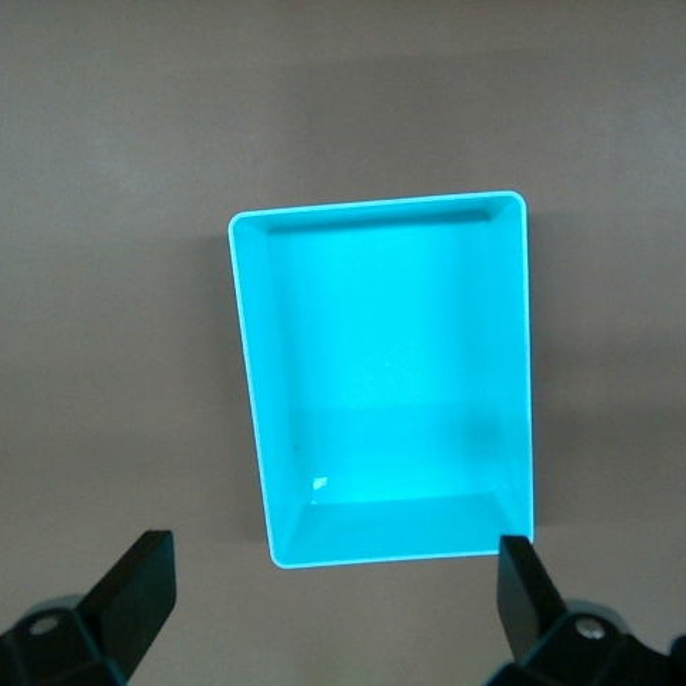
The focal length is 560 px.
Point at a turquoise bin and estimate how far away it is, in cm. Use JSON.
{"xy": [385, 315], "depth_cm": 55.1}
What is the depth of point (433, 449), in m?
0.576
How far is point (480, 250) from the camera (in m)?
0.537
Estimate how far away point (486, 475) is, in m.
0.580
